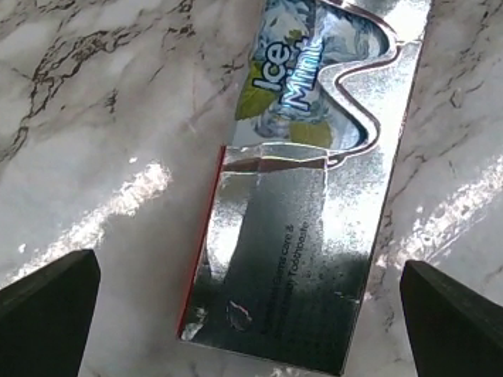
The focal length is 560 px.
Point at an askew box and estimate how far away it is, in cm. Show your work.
Location: (301, 187)
Edges: (246, 80), (403, 119)
Span in the image = √((403 - 246)² + (119 - 80)²) = 162 px
Physical span ≈ 4.4 cm
Distance = focal length × physical span / span in the image = 560 × 4.4 / 162 = 15.2 cm
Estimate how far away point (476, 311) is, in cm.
10.3
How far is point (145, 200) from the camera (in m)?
0.187
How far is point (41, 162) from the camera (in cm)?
18.4
